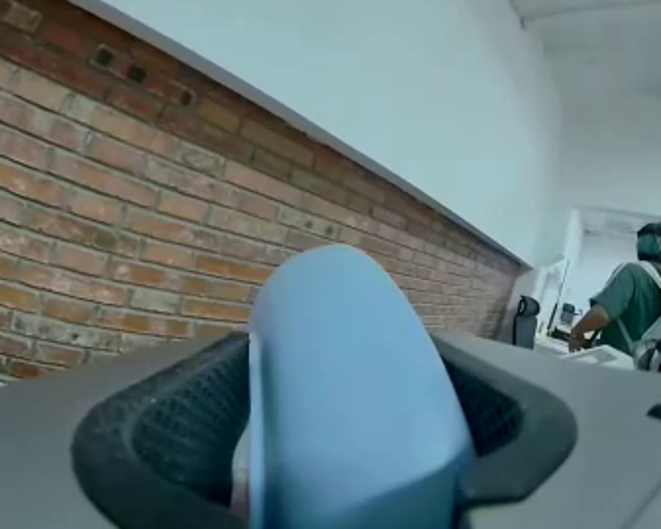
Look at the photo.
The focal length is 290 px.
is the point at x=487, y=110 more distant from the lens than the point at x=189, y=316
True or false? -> True.
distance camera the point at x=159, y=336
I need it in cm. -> 72.4 cm.
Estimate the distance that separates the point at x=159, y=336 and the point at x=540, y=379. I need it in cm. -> 83.3 cm.
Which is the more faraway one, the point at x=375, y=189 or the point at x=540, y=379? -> The point at x=375, y=189.
